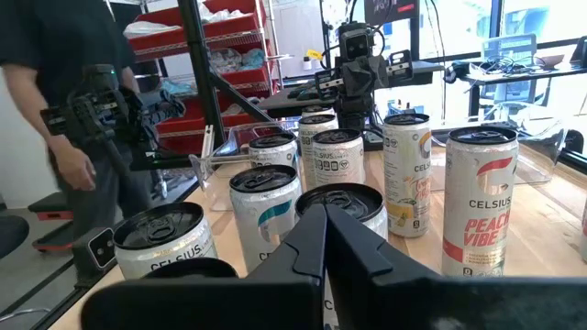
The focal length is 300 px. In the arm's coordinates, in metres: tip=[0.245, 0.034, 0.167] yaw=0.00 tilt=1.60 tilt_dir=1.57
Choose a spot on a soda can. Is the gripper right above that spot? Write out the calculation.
Soda can: at (337, 143)
Where the gripper would land: below the image
Offset right in the image: about 0.025 m
Offset up in the image: about 0.205 m
Image right, in the arm's axes = (cos(yaw), sin(yaw)) = (cos(0.00), sin(0.00)) = (1.000, 0.000)
Image up, in the arm's axes = (-sin(yaw), cos(yaw)) = (0.000, 1.000)
Move = offset right * image right + offset up * image up = 0.025 * (1.000, 0.000) + 0.205 * (0.000, 1.000) = (0.025, 0.205) m
New position = tip + move = (0.245, 0.034) + (0.025, 0.205) = (0.270, 0.239) m
Length of the move = sqrt(0.025^2 + 0.205^2) = 0.207 m
Lined up (within 0.02 m)? 0.207 >= 0.02, so no
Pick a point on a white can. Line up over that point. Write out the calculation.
White can: at (163, 236)
Where the gripper would land: below the image
Offset right in the image: about -0.096 m
Offset up in the image: about 0.055 m
Image right, in the arm's axes = (cos(yaw), sin(yaw)) = (cos(0.00), sin(0.00)) = (1.000, 0.000)
Image up, in the arm's axes = (-sin(yaw), cos(yaw)) = (0.000, 1.000)
Move = offset right * image right + offset up * image up = -0.096 * (1.000, 0.000) + 0.055 * (0.000, 1.000) = (-0.096, 0.055) m
New position = tip + move = (0.245, 0.034) + (-0.096, 0.055) = (0.149, 0.089) m
Length of the move = sqrt((-0.096)^2 + 0.055^2) = 0.111 m
Already lined up (within 0.02 m)? 0.111 >= 0.02, so no
